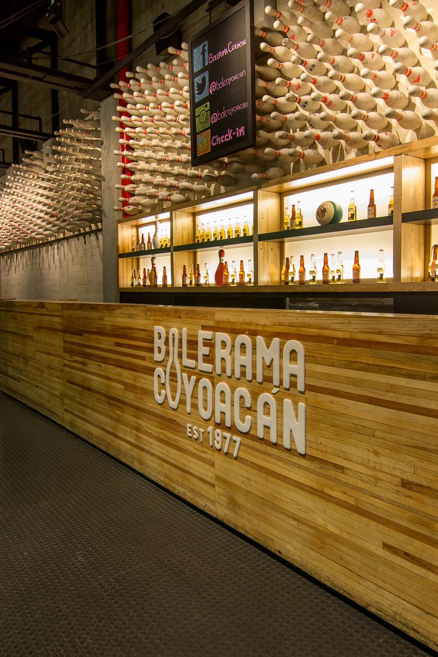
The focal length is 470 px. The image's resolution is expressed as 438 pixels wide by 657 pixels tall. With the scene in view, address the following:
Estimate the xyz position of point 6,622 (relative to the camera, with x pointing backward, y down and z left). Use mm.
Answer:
(-1435, 901, 650)

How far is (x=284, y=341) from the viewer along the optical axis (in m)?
1.67

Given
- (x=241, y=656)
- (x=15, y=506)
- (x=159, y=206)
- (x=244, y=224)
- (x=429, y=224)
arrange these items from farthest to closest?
(x=159, y=206) → (x=244, y=224) → (x=429, y=224) → (x=15, y=506) → (x=241, y=656)

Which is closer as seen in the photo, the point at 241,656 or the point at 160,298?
the point at 241,656

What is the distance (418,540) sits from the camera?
1275mm

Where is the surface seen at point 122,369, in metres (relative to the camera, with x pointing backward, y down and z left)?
(-2.67, 0.23, 0.55)

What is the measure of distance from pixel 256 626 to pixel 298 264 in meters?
3.07

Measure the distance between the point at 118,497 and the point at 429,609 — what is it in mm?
1472

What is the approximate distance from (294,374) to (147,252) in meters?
4.12

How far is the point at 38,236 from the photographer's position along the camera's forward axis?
8.83 metres

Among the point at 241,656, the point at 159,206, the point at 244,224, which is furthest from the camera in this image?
the point at 159,206

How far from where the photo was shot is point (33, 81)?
19.3 feet

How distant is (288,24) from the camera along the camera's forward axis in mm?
3219

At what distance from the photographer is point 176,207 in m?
4.93

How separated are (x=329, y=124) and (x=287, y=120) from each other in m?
0.36

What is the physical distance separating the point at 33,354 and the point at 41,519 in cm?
211

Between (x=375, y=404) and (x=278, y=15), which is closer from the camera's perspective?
(x=375, y=404)

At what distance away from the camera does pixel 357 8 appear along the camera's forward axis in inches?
112

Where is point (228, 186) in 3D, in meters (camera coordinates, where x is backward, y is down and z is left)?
(-4.74, -1.43, -0.09)

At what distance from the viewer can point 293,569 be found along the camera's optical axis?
65.5 inches

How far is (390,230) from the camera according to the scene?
3.34 meters

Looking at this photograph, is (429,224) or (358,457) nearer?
(358,457)

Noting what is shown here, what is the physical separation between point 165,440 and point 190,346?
20.6 inches
